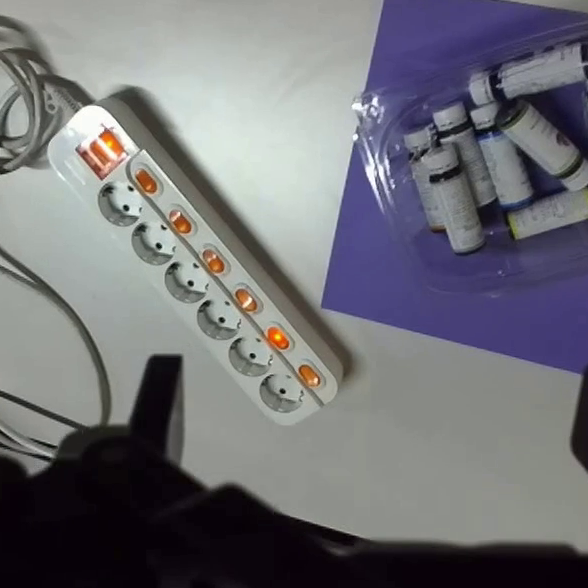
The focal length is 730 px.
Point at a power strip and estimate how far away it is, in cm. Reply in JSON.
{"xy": [199, 266], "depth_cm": 60.5}
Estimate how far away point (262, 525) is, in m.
0.092
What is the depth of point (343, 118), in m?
0.558
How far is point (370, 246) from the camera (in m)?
0.595
